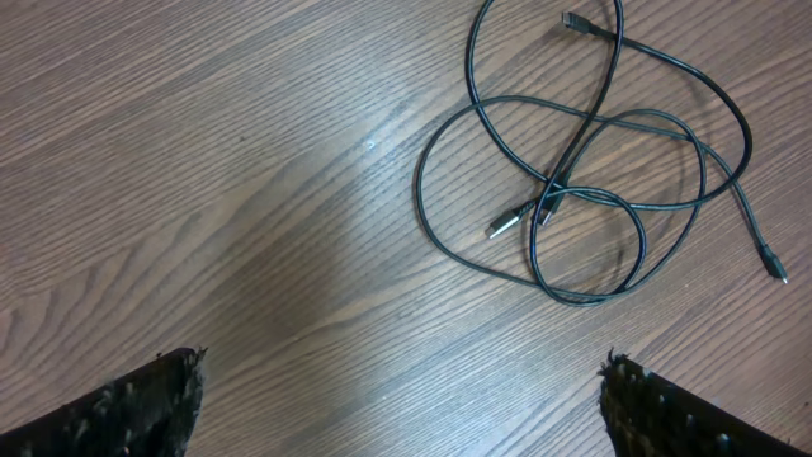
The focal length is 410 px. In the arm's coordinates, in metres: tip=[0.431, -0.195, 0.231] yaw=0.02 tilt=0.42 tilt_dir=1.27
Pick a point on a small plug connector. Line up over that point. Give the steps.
Small plug connector: pixel (770, 260)
Where the gripper would land: (364, 254)
Offset right in the picture ≈ 0.366 m
Offset up in the picture ≈ -0.006 m
Picture right, in the arm's axes = (cos(yaw), sin(yaw)) = (cos(0.02), sin(0.02)) = (1.000, 0.020)
Picture up, in the arm's axes = (-sin(yaw), cos(yaw)) = (-0.020, 1.000)
Move = offset right × picture right + offset up × picture up = 0.366 × (1.000, 0.020) + (-0.006) × (-0.020, 1.000) = (0.366, 0.001) m
Target = tip + move = (0.431, -0.195) + (0.366, 0.001) = (0.797, -0.194) m
Distance to move = √(0.366² + 0.001²) = 0.366 m
Lined up already (within 0.02 m)? 0.366 ≥ 0.02, so no
